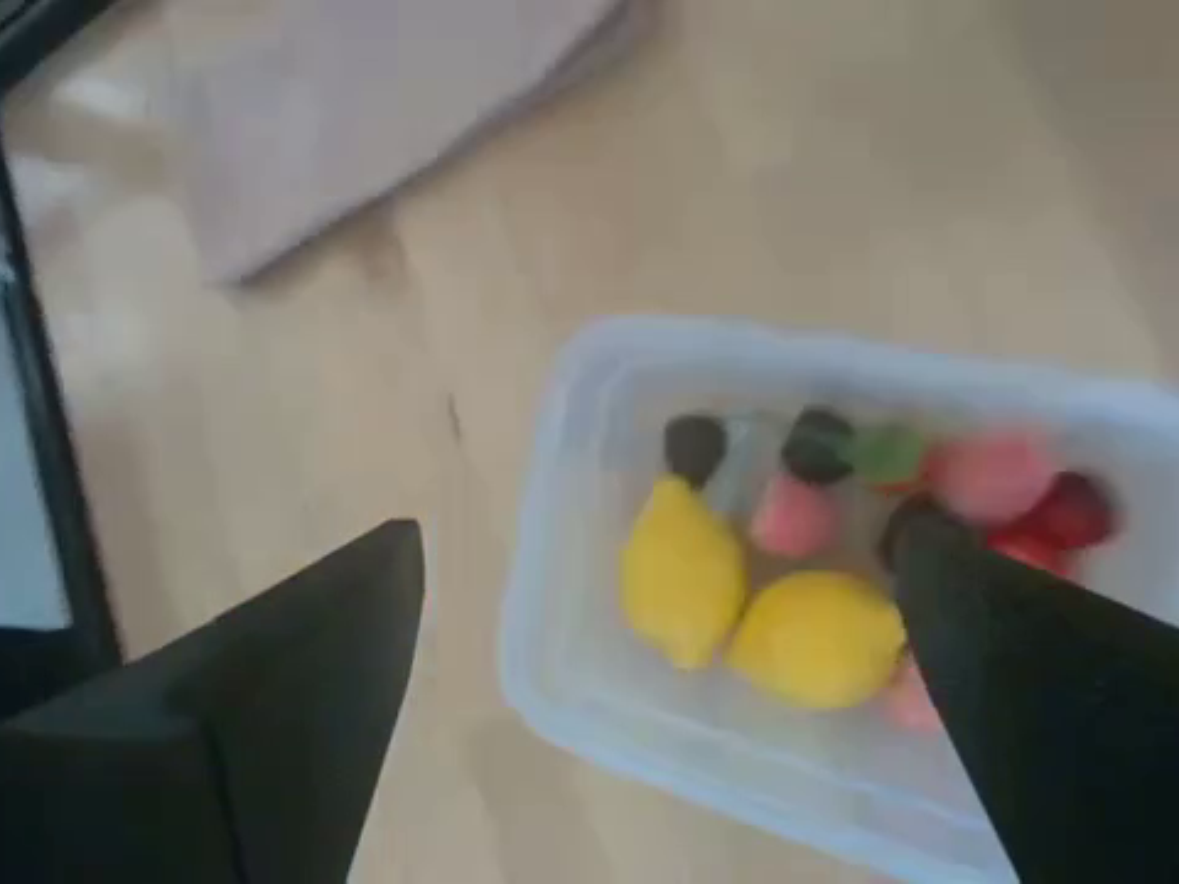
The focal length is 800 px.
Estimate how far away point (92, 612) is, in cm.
40.3
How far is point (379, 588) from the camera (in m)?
0.085
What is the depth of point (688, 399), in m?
0.279
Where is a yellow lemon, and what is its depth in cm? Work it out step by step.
Pixel: (821, 637)
Opposite edges: (753, 604), (889, 673)
Apparent size = √((889 - 753)² + (673 - 604)²) = 153 px
True size ≈ 4.2 cm
Distance = focal length × true size / apparent size = 800 × 4.2 / 153 = 22.0 cm
